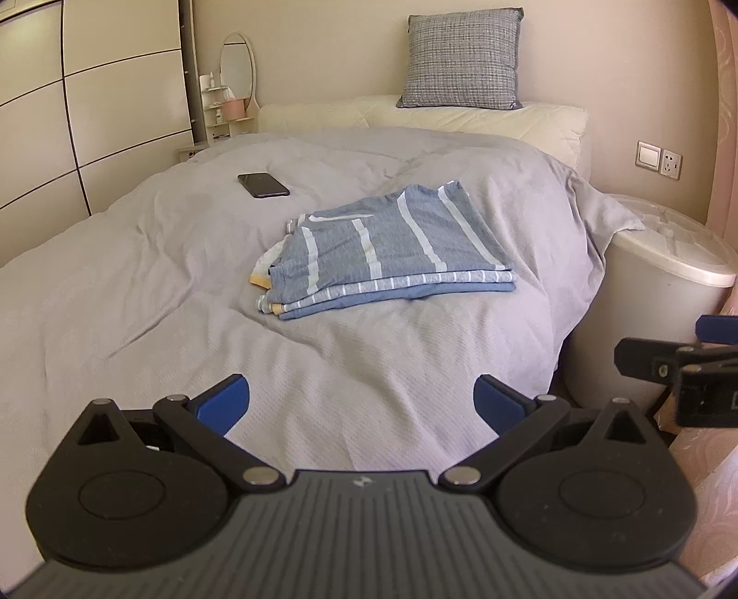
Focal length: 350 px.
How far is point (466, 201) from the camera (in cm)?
51.6
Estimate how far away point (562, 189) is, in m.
0.674
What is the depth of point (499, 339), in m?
0.347
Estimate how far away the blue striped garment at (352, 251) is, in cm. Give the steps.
Actual size ~ 30.8 cm
Opposite edges: (271, 262), (493, 234)
Size in the image = sqrt((493 - 271)**2 + (262 - 234)**2) = 224 px
Depth = focal length * actual size / size in the image = 350 * 30.8 / 224 = 48.1 cm
